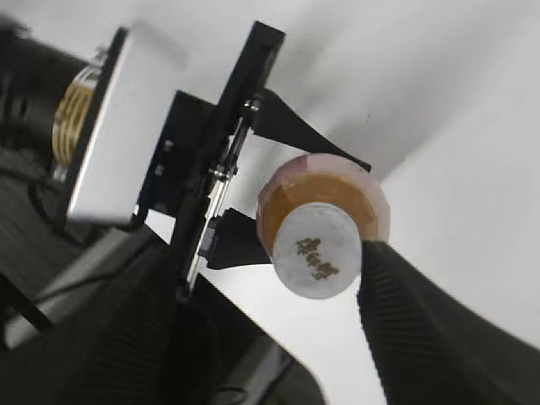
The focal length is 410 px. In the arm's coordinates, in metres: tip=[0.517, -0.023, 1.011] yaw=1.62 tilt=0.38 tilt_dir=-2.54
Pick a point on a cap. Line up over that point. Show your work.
Cap: at (318, 251)
Where the gripper would land: (275, 262)
Error right in the image ≈ 0.013 m
Error up in the image ≈ 0.003 m
Image right, in the arm's axes = (cos(yaw), sin(yaw)) = (cos(1.62), sin(1.62)) = (-0.049, 0.999)
Image up, in the arm's axes = (-sin(yaw), cos(yaw)) = (-0.999, -0.049)
Move = error right × image right + error up × image up = 0.013 × (-0.049, 0.999) + 0.003 × (-0.999, -0.049) = (-0.004, 0.013) m
Goal = tip + move = (0.517, -0.023) + (-0.004, 0.013) = (0.513, -0.010) m
Distance to move = √((-0.004)² + 0.013²) = 0.014 m
Lined up before the move (within 0.02 m)? 0.014 < 0.02, so yes
